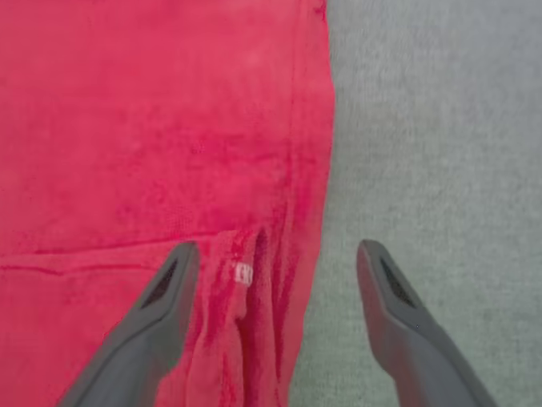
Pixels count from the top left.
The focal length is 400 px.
- how far apart point (302, 246) and the garment seen at (78, 96)
A: 22.4 cm
B: 12.0 cm
- B: 12.0 cm
- Depth check: is the garment seen at (78, 96) in front of point (220, 379) from the camera's point of view?
A: No
B: Yes
- A: No
- Distance from camera: which is greater, point (497, 216) or point (210, 340)?
A: point (497, 216)
B: point (210, 340)
- A: point (497, 216)
- distance from camera to point (302, 246)?
A: 8.1 cm
B: 28.8 cm
C: 15.3 cm
- C: 15.3 cm
- how far away is point (118, 108) from the camera in this shot
A: 10.2 cm
B: 17.2 cm
- B: 17.2 cm
- Is point (308, 215) more distant from the camera than 30 cm?
A: No
B: Yes
- A: No
- What is the Euclidean distance between point (210, 340) and point (1, 200)?
A: 2.9 cm
B: 5.5 cm
C: 10.6 cm
- C: 10.6 cm
- How far back from the lens is point (1, 200)?
A: 16.1 cm
B: 24.1 cm
- A: 16.1 cm
